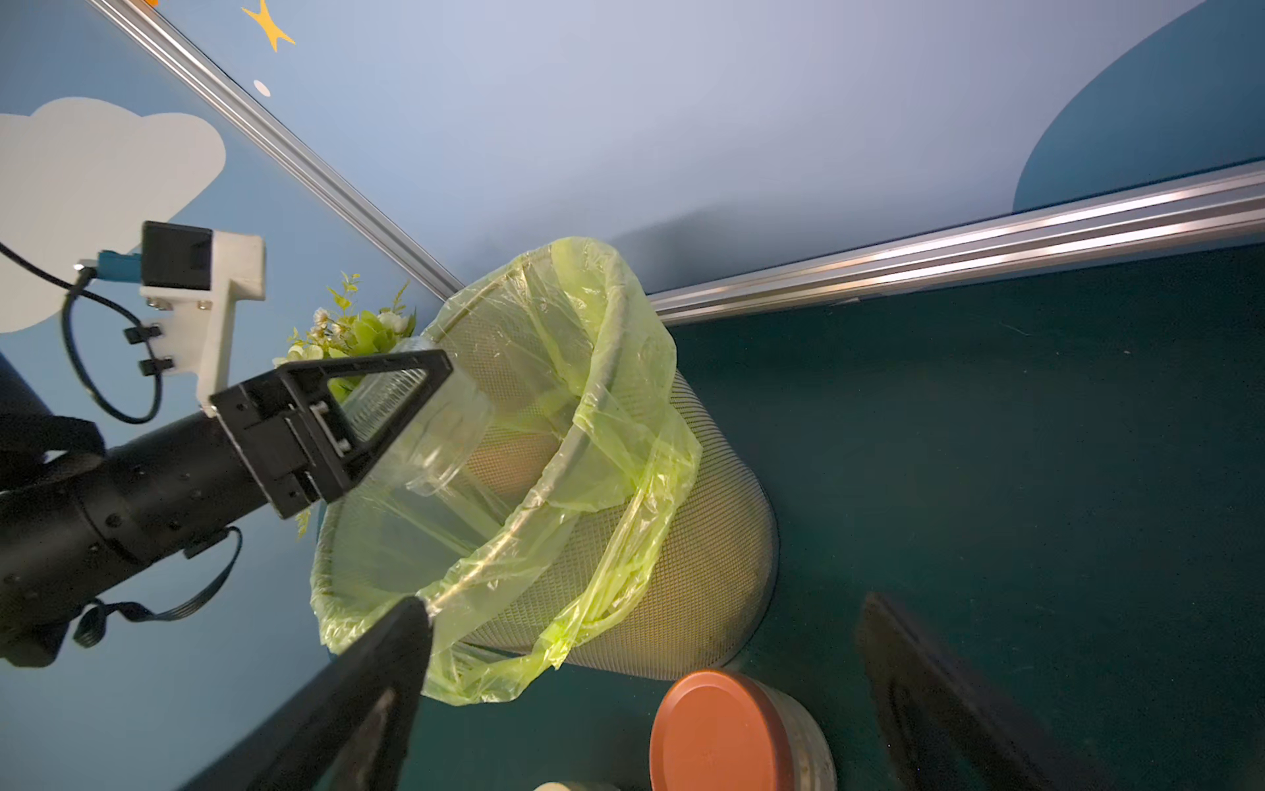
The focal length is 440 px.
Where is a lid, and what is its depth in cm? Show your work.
Location: (718, 737)
Endpoints: (652, 730), (785, 730)
Span in the image = 785 − 652 = 133 px
True span ≈ 8.0 cm
Depth = focal length × true span / span in the image = 440 × 8.0 / 133 = 26.5 cm
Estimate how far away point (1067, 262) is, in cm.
35.9
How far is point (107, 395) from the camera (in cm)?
51.0
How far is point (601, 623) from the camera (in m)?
0.235
